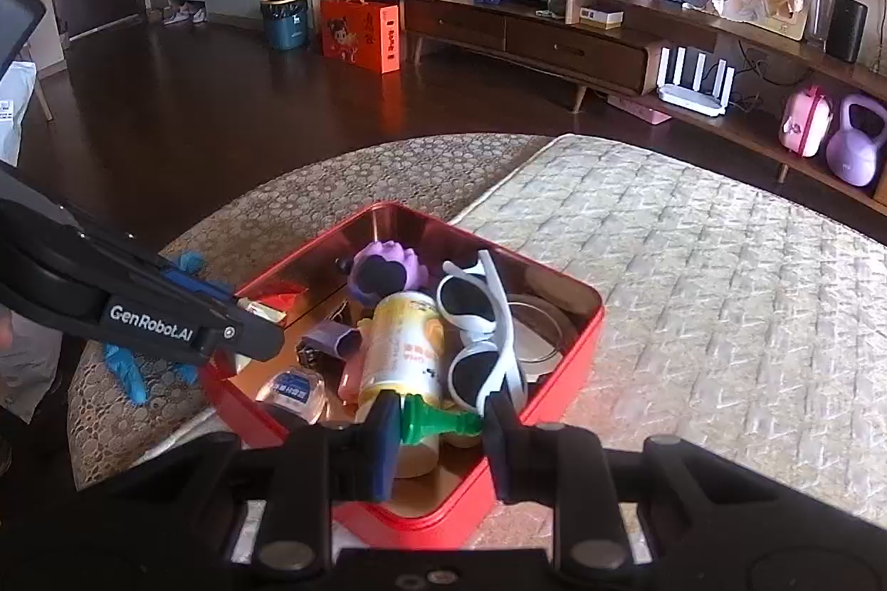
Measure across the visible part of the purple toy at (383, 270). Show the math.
Real span ~ 4.8 cm
Edges: (348, 283), (417, 258)
Span in the image = sqrt((417 - 348)**2 + (283 - 258)**2) = 73 px
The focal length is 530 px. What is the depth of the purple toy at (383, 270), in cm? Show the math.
Distance = focal length * real span / span in the image = 530 * 4.8 / 73 = 34.8 cm
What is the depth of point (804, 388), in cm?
31.7
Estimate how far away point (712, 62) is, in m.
1.54
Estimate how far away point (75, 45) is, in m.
3.57
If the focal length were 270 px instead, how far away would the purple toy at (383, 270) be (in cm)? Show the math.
Distance = focal length * real span / span in the image = 270 * 4.8 / 73 = 17.8 cm
